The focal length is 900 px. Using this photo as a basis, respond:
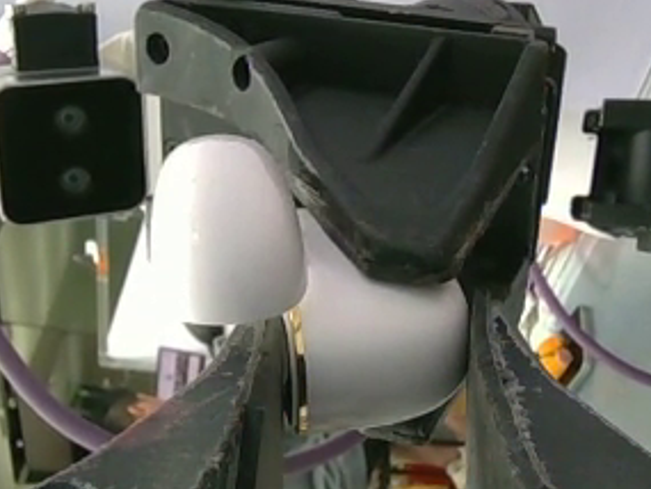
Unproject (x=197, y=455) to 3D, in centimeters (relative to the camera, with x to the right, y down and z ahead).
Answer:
(-1.2, 1.9, 8.5)

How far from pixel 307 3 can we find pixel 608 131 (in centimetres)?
27.4

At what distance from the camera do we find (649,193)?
43.3cm

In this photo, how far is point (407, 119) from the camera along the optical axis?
17.6 centimetres

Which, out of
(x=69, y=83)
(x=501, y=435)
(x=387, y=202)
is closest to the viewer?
(x=501, y=435)

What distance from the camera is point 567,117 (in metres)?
0.82

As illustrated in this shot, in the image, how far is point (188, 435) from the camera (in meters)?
0.09

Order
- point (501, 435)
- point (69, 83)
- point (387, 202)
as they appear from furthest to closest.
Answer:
point (69, 83) > point (387, 202) > point (501, 435)

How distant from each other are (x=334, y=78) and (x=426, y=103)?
30 mm

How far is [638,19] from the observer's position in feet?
2.40

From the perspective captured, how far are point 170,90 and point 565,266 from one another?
0.79 m

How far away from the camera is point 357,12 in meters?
0.21

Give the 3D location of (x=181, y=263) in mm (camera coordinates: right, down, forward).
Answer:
(-19, 2, 125)

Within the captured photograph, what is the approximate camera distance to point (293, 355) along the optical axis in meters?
0.12

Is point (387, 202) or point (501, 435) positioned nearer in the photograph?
point (501, 435)

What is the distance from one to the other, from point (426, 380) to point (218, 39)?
0.10 m

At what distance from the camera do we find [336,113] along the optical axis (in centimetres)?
18.6

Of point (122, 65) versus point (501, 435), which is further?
point (122, 65)

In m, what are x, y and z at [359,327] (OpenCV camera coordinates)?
(0.005, 0.012, 0.130)

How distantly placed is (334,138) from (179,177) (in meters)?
0.05

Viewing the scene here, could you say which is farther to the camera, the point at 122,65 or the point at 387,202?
the point at 122,65

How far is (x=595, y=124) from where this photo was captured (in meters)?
0.46

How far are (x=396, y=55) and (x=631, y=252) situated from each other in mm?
633
